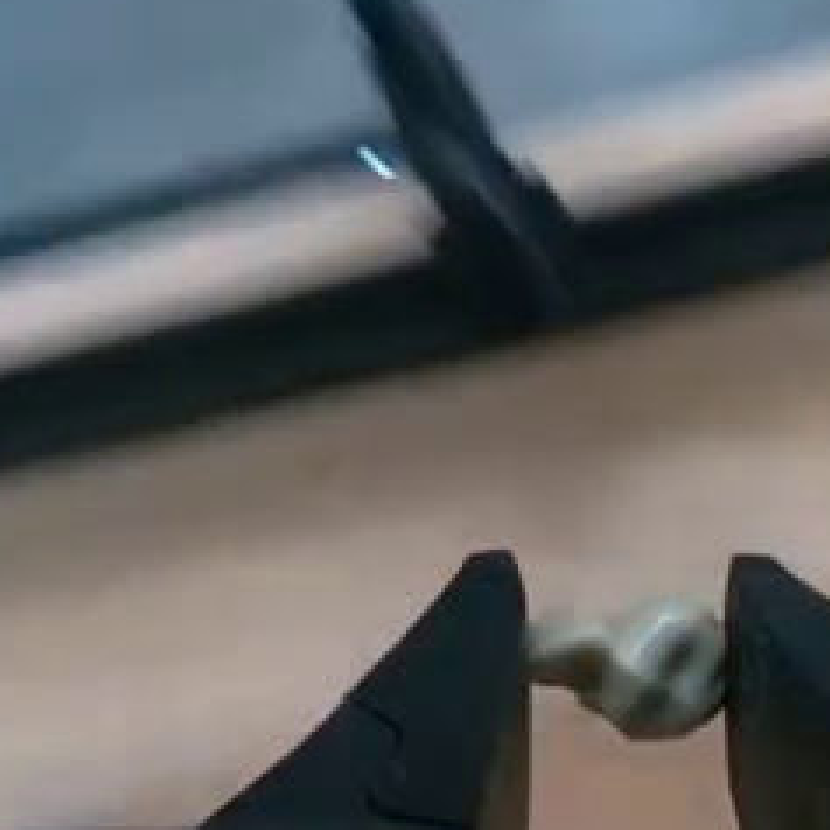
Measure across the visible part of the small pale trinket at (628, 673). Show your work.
Real size: about 1.2 cm
Opposite edges: (620, 609), (637, 741)
Size in the image = sqrt((637 - 620)^2 + (741 - 609)^2) = 133 px
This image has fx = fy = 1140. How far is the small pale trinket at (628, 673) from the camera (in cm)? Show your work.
Distance from the camera = focal length * real size / size in the image = 1140 * 1.2 / 133 = 10.3 cm
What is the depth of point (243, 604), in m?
0.216
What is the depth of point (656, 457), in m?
0.210
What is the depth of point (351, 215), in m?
0.211
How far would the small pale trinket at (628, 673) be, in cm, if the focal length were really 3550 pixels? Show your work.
Distance from the camera = focal length * real size / size in the image = 3550 * 1.2 / 133 = 32.0 cm
